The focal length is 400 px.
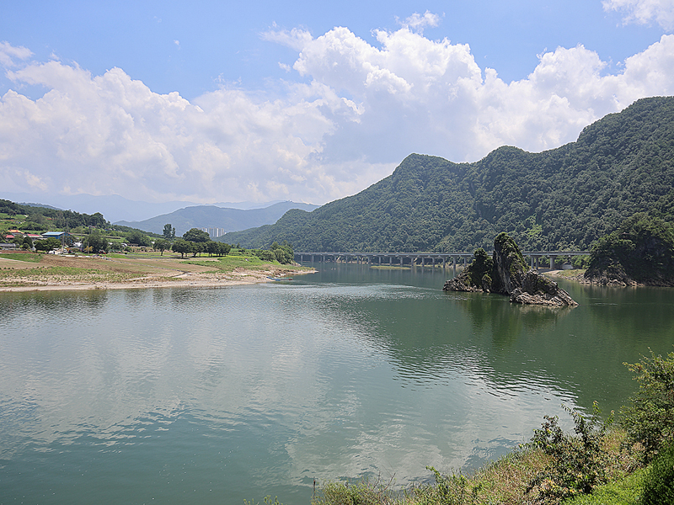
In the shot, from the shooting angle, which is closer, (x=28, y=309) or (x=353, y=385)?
(x=353, y=385)

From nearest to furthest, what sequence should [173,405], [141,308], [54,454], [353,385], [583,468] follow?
[583,468] → [54,454] → [173,405] → [353,385] → [141,308]

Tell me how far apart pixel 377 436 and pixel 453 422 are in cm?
414

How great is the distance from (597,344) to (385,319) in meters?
21.5

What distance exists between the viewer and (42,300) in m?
54.9

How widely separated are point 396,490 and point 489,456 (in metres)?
4.71

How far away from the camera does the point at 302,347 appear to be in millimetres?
33756

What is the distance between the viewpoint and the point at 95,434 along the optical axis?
55.3 ft

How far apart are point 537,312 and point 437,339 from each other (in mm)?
24484

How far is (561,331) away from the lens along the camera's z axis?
41946mm

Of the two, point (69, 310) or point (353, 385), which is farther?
point (69, 310)

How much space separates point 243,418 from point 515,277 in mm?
61020

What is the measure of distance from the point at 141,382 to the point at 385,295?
55904mm

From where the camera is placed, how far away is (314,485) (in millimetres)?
13135

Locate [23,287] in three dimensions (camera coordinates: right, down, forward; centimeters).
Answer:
(-5146, 583, 6544)

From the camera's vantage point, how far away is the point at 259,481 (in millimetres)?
13867

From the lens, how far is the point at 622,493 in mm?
9330

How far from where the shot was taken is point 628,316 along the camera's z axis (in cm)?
5149

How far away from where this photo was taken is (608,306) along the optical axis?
60203 millimetres

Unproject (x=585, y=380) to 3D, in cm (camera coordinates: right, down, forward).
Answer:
(1566, 807, 2571)

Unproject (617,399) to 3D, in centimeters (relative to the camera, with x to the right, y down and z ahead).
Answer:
(1510, 794, 2200)

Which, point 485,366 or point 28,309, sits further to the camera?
point 28,309

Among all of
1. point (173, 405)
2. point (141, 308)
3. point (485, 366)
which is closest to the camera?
point (173, 405)
